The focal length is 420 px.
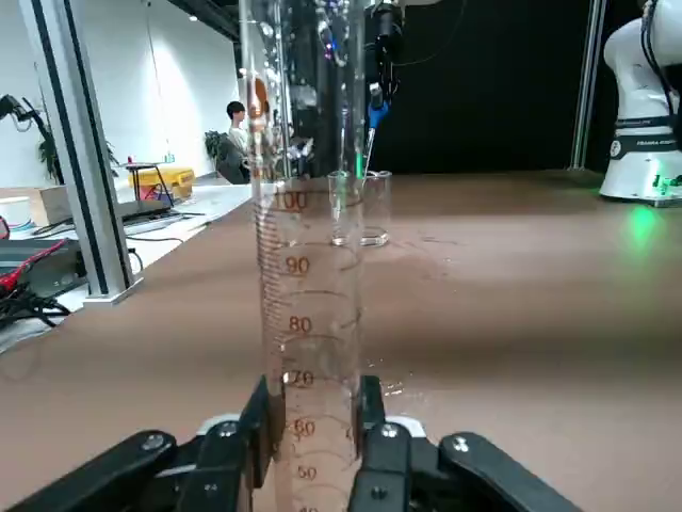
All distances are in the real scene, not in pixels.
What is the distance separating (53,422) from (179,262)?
38.8 cm

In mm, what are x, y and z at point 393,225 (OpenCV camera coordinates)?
(104, -74, 847)

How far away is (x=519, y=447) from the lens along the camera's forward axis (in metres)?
0.264

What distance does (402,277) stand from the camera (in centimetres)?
56.4

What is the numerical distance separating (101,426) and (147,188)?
3.233ft

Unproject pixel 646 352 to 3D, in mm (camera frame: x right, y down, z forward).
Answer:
(266, 79, 359)

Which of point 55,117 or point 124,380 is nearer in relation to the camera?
point 124,380

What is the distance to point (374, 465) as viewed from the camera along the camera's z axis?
91 millimetres

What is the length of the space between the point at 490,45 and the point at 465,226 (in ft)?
3.356

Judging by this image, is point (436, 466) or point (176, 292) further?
point (176, 292)

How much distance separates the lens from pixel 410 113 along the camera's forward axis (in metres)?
1.573

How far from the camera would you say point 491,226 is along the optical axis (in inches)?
31.47

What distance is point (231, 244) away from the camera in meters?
0.761

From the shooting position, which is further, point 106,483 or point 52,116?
point 52,116

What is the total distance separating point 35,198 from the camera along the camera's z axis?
893mm

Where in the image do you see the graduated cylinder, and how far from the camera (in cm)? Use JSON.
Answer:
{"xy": [309, 340], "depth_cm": 11.7}

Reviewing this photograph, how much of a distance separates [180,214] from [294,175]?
104.4 centimetres

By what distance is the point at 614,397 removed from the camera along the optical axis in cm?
30.5
